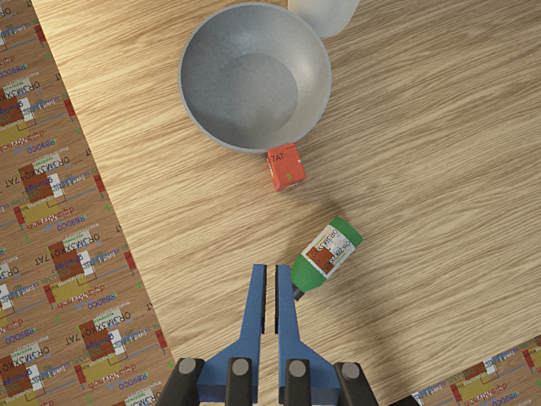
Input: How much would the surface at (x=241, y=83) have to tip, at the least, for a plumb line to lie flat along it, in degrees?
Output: 90°
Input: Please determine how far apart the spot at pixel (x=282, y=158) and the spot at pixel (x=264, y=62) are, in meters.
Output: 0.17 meters
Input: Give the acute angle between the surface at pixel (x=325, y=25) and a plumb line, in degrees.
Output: 2°
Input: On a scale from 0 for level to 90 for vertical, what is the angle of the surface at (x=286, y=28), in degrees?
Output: 67°
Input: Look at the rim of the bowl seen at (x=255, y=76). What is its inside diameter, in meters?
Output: 0.18 meters
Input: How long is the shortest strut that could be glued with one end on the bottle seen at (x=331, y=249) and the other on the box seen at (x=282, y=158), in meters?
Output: 0.06 meters
